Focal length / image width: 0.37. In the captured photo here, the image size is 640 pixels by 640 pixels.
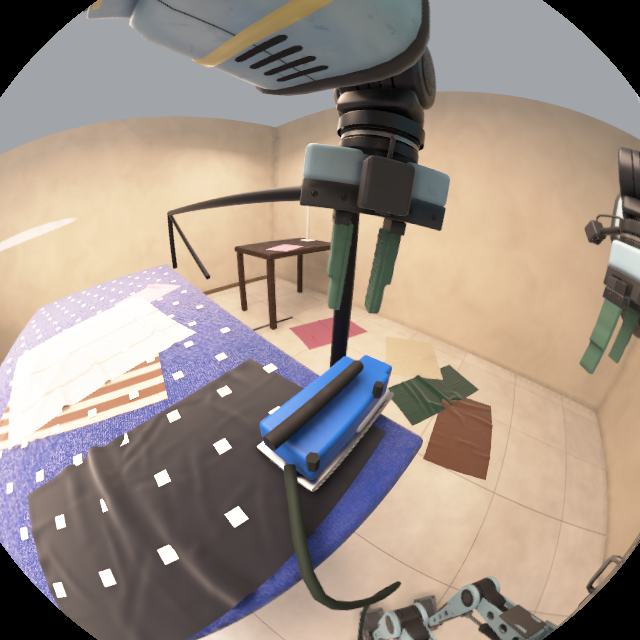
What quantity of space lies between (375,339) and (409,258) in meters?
0.907

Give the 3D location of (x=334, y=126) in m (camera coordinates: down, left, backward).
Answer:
(-2.385, -0.179, -2.205)

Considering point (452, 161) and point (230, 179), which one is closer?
point (452, 161)

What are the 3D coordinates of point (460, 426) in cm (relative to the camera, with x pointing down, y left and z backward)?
(71.9, -94.8, -127.6)

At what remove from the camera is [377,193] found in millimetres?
128

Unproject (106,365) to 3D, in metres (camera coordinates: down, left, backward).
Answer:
(0.124, 0.583, -0.446)

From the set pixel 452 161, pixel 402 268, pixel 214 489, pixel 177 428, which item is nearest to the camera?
pixel 214 489

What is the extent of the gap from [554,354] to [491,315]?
0.785 m

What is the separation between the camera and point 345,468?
30.4cm

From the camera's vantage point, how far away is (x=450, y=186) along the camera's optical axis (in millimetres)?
1678

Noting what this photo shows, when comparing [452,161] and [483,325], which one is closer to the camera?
[452,161]

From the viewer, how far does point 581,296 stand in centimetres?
108.2

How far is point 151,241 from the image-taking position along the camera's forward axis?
7.557 ft

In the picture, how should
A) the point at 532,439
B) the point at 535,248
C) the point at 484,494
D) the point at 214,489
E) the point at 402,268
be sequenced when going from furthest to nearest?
the point at 402,268 → the point at 535,248 → the point at 532,439 → the point at 484,494 → the point at 214,489

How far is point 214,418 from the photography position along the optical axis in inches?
14.66

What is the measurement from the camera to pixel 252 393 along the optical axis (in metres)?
0.440

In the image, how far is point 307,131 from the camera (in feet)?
8.153

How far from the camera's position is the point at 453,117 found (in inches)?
52.59

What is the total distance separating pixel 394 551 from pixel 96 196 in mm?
3878

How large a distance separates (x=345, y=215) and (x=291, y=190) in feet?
1.100

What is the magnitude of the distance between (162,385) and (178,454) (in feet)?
0.635

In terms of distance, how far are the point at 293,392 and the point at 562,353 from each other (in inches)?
96.03

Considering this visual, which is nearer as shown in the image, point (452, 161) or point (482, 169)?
point (482, 169)
